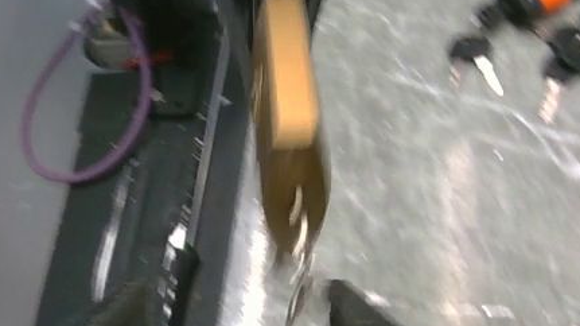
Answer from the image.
The distance from the fingertips to the small key at x=470, y=49 is 384 mm.
